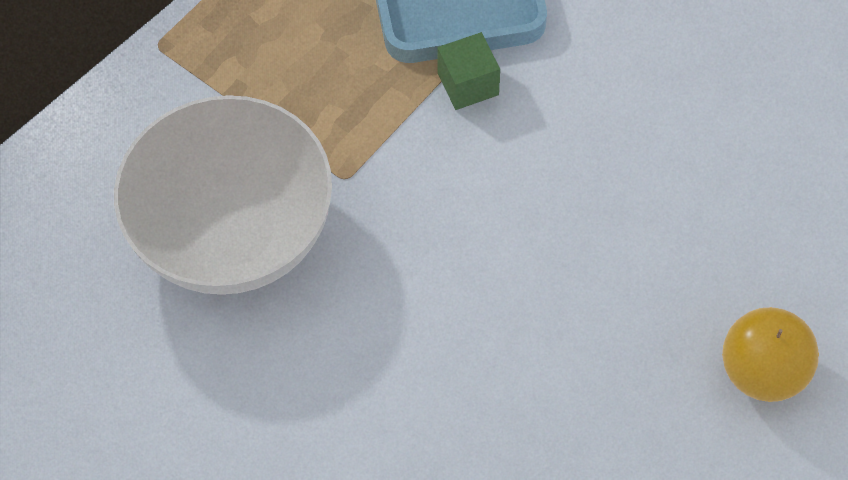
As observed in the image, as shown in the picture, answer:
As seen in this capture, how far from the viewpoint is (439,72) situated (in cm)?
132.1

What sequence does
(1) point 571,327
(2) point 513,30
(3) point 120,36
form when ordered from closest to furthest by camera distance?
(1) point 571,327, (2) point 513,30, (3) point 120,36

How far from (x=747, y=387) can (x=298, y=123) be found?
0.383 m

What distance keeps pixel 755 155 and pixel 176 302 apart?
46.6cm

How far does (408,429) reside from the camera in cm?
119.0

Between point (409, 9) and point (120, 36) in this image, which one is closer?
point (409, 9)

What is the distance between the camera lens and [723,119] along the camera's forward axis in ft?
4.291

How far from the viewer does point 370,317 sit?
1.232 meters

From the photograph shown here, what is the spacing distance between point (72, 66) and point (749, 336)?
1.079m

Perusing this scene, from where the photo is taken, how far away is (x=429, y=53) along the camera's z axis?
1327mm

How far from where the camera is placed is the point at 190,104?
124.1 cm

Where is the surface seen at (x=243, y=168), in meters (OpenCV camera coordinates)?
(-0.141, -0.056, 1.279)

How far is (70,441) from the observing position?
1189 millimetres

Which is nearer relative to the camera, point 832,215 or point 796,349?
point 796,349

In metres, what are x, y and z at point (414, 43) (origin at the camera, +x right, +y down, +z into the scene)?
(-0.008, -0.158, 1.321)

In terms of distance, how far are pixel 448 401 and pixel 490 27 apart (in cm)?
32.9

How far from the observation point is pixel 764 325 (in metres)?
1.158
